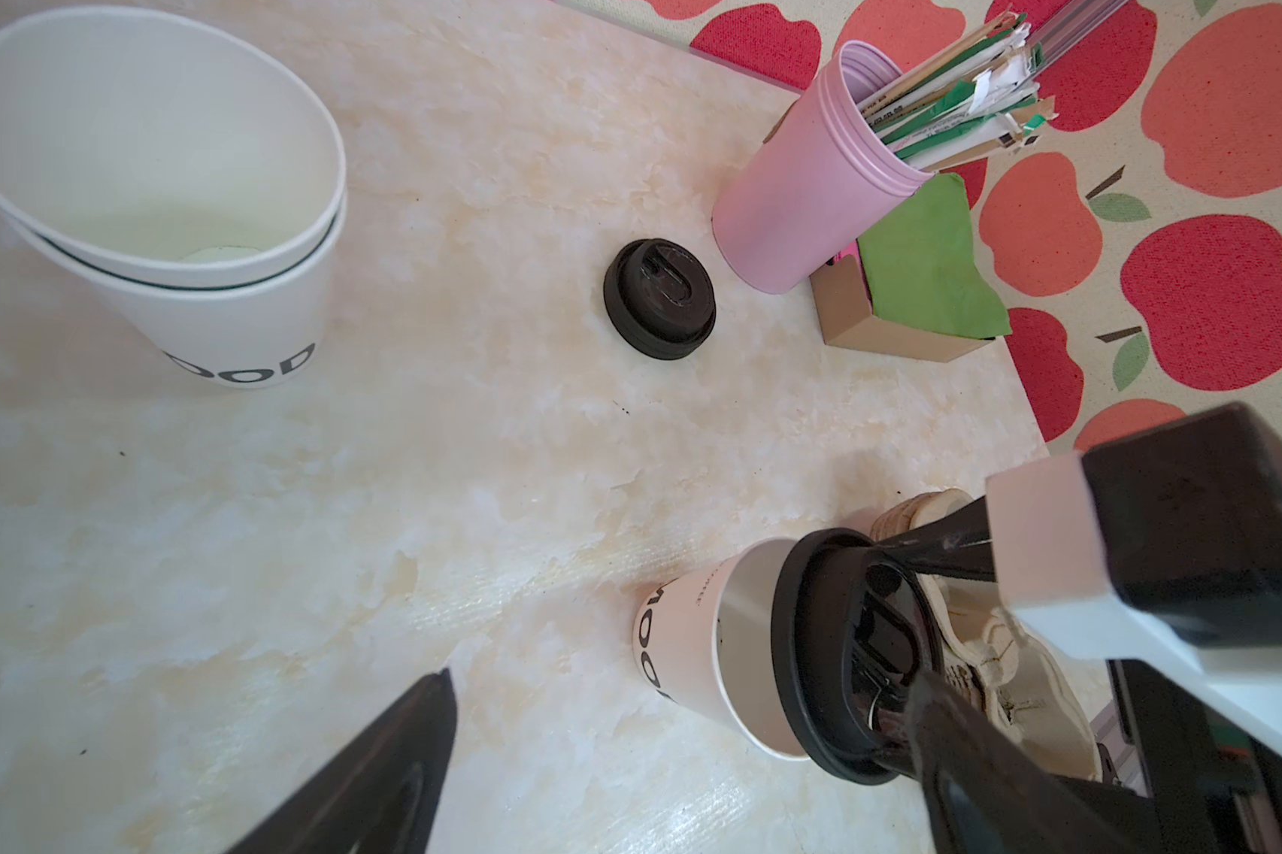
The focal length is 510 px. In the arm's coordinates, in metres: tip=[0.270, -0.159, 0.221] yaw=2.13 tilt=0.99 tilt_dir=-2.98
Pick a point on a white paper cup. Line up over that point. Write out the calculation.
White paper cup: pixel (691, 652)
Where the gripper would land: (475, 662)
Error right in the picture ≈ 0.078 m
Error up in the picture ≈ 0.006 m
Picture right, in the arm's axes = (cos(yaw), sin(yaw)) = (cos(2.13), sin(2.13)) = (-0.531, 0.848)
Picture up, in the arm's axes = (-sin(yaw), cos(yaw)) = (-0.848, -0.531)
Move = error right × picture right + error up × picture up = 0.078 × (-0.531, 0.848) + 0.006 × (-0.848, -0.531) = (-0.047, 0.063) m
Target = tip + move = (0.270, -0.159) + (-0.047, 0.063) = (0.223, -0.096) m
Distance to move = √((-0.047)² + 0.063²) = 0.079 m
Lined up before the move (within 0.02 m)? 0.079 ≥ 0.02, so no
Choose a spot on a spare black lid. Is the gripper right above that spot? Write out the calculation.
Spare black lid: pixel (659, 297)
Where the gripper would land: (475, 662)
Error right in the picture ≈ 0.085 m
Error up in the picture ≈ 0.221 m
Picture right, in the arm's axes = (cos(yaw), sin(yaw)) = (cos(2.13), sin(2.13)) = (-0.531, 0.848)
Picture up, in the arm's axes = (-sin(yaw), cos(yaw)) = (-0.848, -0.531)
Move = error right × picture right + error up × picture up = 0.085 × (-0.531, 0.848) + 0.221 × (-0.848, -0.531) = (-0.233, -0.045) m
Target = tip + move = (0.270, -0.159) + (-0.233, -0.045) = (0.037, -0.204) m
Distance to move = √((-0.233)² + (-0.045)²) = 0.237 m
Lined up (within 0.02 m)? 0.237 ≥ 0.02, so no
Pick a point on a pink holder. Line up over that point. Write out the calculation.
Pink holder: pixel (806, 207)
Where the gripper would land: (475, 662)
Error right in the picture ≈ 0.178 m
Error up in the picture ≈ 0.291 m
Picture right, in the arm's axes = (cos(yaw), sin(yaw)) = (cos(2.13), sin(2.13)) = (-0.531, 0.848)
Picture up, in the arm's axes = (-sin(yaw), cos(yaw)) = (-0.848, -0.531)
Move = error right × picture right + error up × picture up = 0.178 × (-0.531, 0.848) + 0.291 × (-0.848, -0.531) = (-0.341, -0.004) m
Target = tip + move = (0.270, -0.159) + (-0.341, -0.004) = (-0.071, -0.163) m
Distance to move = √((-0.341)² + (-0.004)²) = 0.341 m
Lined up before the move (within 0.02 m)? 0.341 ≥ 0.02, so no
